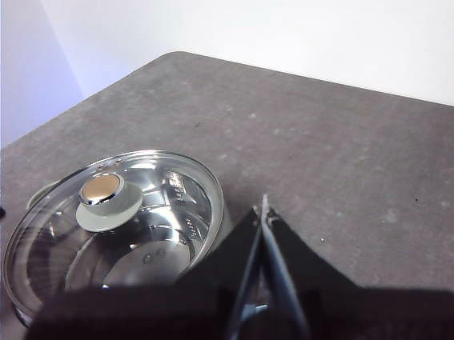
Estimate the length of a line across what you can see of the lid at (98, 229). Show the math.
Real size ~ 24.3 cm
Endpoints: (7, 252), (222, 199)
Apparent size = sqrt((222 - 7)**2 + (252 - 199)**2) = 221 px
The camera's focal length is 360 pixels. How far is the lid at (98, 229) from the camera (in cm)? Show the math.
Distance from the camera = focal length * real size / apparent size = 360 * 24.3 / 221 = 39.6 cm
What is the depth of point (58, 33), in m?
1.437
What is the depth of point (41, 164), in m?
0.728
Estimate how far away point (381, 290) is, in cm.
5.8
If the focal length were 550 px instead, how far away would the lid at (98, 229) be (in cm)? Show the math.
Distance from the camera = focal length * real size / apparent size = 550 * 24.3 / 221 = 60.5 cm
